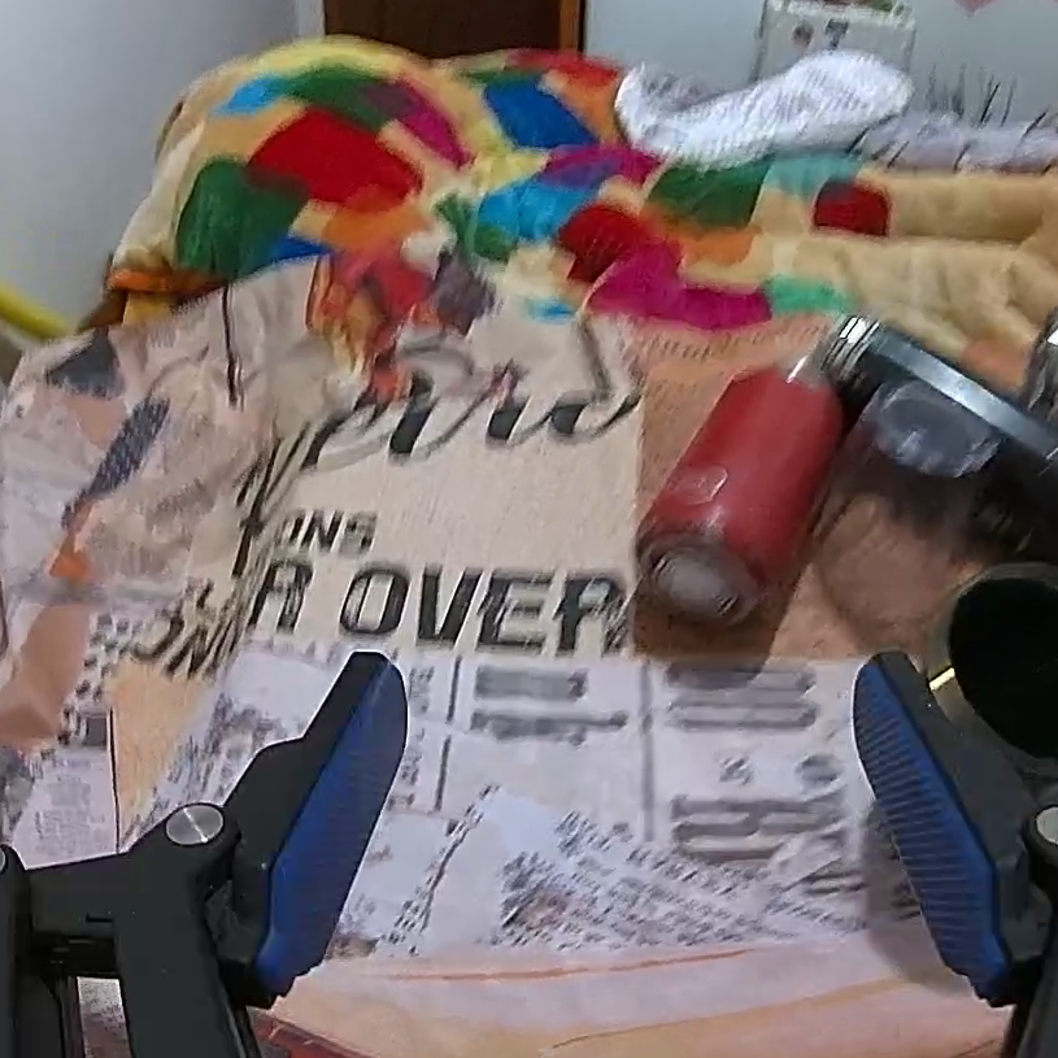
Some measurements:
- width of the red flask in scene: 58mm
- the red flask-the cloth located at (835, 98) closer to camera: The red flask
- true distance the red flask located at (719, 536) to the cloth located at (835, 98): 879mm
